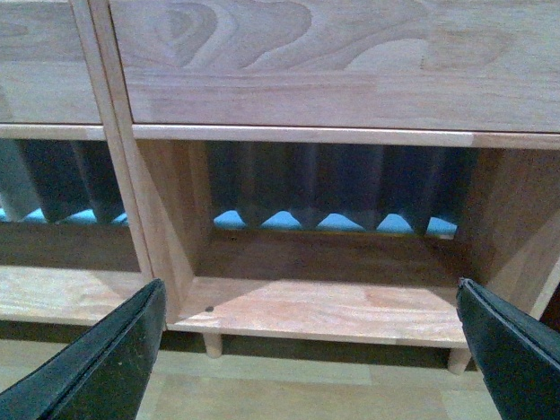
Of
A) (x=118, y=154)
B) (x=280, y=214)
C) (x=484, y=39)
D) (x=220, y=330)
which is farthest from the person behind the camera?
(x=280, y=214)

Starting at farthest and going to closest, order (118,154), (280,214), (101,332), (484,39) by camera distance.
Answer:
(280,214) > (118,154) > (484,39) > (101,332)

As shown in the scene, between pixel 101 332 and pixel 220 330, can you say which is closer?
pixel 101 332

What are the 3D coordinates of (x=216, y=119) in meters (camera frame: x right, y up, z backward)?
(-0.073, 0.105, -0.415)

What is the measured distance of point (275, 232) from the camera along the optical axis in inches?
34.28

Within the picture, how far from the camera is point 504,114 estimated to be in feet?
1.26

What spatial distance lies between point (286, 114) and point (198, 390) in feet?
1.74

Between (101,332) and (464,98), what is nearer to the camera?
(101,332)

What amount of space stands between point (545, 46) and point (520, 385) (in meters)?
0.40

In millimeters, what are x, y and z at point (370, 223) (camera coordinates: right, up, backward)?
(212, -33, -842)

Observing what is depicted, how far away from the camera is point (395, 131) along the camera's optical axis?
399mm

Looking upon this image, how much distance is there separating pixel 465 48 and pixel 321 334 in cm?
45.6

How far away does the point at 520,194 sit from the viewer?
0.55 metres

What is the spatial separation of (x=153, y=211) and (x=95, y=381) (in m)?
0.46

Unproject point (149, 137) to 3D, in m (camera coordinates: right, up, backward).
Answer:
(-0.156, 0.086, -0.426)

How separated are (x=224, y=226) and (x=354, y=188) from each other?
0.32 m

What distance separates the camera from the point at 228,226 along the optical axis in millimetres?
870

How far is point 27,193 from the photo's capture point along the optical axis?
0.85 metres

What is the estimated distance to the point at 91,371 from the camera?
0.07 metres

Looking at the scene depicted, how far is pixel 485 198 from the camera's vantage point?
2.218 ft

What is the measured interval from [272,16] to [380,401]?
2.084ft

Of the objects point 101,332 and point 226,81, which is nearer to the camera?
point 101,332

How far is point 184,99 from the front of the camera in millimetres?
405
